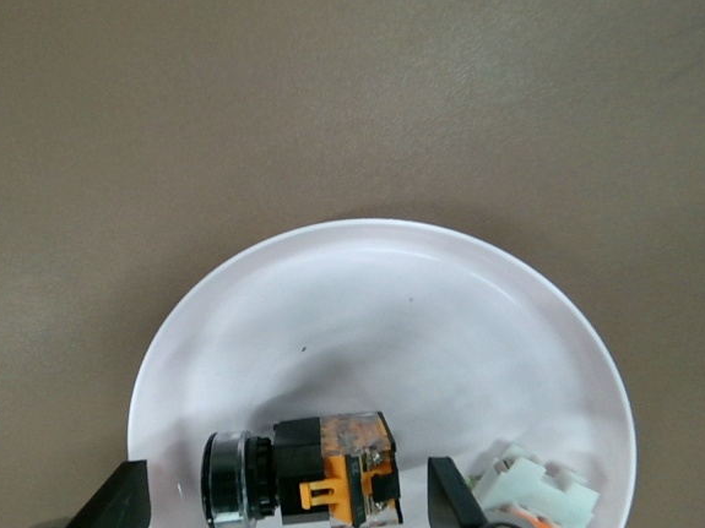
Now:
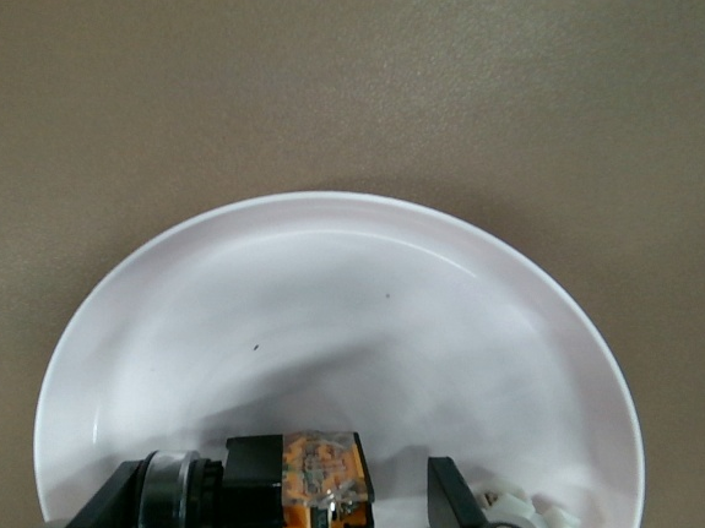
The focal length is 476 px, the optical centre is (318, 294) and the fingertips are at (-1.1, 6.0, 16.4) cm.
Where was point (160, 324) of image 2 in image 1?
[222, 335]
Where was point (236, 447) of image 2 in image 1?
[281, 427]
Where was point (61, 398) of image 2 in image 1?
[145, 400]
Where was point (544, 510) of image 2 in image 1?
[555, 473]
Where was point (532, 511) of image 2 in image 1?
[544, 473]
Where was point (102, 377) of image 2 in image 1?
[177, 381]
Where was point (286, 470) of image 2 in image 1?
[324, 437]
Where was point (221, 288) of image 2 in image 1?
[272, 303]
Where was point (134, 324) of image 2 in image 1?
[202, 336]
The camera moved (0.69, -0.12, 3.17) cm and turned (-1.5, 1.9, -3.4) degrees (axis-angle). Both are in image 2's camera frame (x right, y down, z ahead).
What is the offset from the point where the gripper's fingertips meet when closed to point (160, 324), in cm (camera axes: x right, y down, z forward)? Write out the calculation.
In image 1: (222, 335)
Lens distortion: small
Without the rotation = (222, 335) rotated by (1.5, -1.9, 3.4) degrees = (204, 316)
Disparity in x = 204 − 160 = 44 px
Pixels from centre = 204 − 318 = -114 px
Depth = (focal length × move right − pixels from centre × move ahead) / disparity = (476 × 0.69 − (-114) × 3.17) / 44 = (328.44 − (-361.38)) / 44 = 689.82 / 44 = 15.7 cm
Right of the camera = (x − centre x) × depth / focal length = (160 − 318) × 15.7 / 476 = -5.2 cm
Down from the camera = (y − centre y) × depth / focal length = (324 − 294) × 15.7 / 476 = 1.0 cm
From the fingertips = (right, down, depth) − fingertips = (-5.2, 1.0, 15.7) − (-1.1, 6.0, 16.4) = (-4.1, -5.0, -0.7) cm
Would the fingertips close on that exact spot? no
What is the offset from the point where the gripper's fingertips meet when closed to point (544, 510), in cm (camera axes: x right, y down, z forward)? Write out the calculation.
In image 1: (555, 473)
Lens distortion: small
Without the rotation = (555, 473) rotated by (1.5, -1.9, 3.4) degrees = (523, 469)
Disparity in y = 469 − 510 = -41 px
Pixels from centre = 469 − 294 = 175 px
Depth = (focal length × move down − pixels from centre × move ahead) / disparity = (476 × (-0.12) − 175 × 3.17) / (-41) = (-57.12 − 554.75) / (-41) = -611.87 / (-41) = 14.9 cm
Right of the camera = (x − centre x) × depth / focal length = (544 − 318) × 14.9 / 476 = 7.1 cm
Down from the camera = (y − centre y) × depth / focal length = (510 − 294) × 14.9 / 476 = 6.8 cm
From the fingertips = (right, down, depth) − fingertips = (7.1, 6.8, 14.9) − (-1.1, 6.0, 16.4) = (8.2, 0.8, -1.5) cm
Would the fingertips close on that exact spot? no
